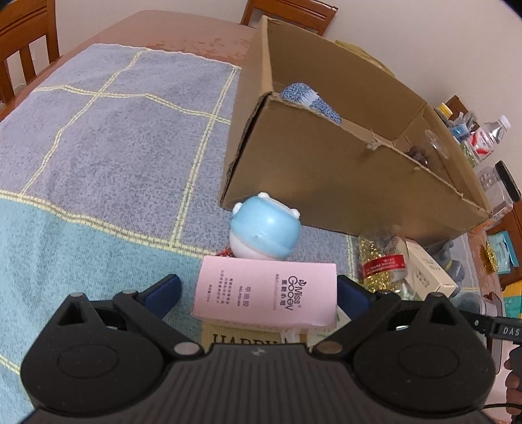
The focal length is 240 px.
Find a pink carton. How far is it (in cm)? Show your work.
Location: (247, 293)
Edge pixels: (263, 328), (267, 260)
Span in pixels = sqrt((267 - 263)**2 + (328 - 260)**2) = 68 px
True span ~ 3.7 cm
Distance from the camera = focal length * true span / span in pixels = 240 * 3.7 / 68 = 13.1 cm
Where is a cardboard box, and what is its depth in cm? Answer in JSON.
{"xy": [348, 180], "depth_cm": 14.7}
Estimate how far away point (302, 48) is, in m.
0.247
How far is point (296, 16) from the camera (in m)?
0.783
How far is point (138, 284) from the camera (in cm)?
14.1
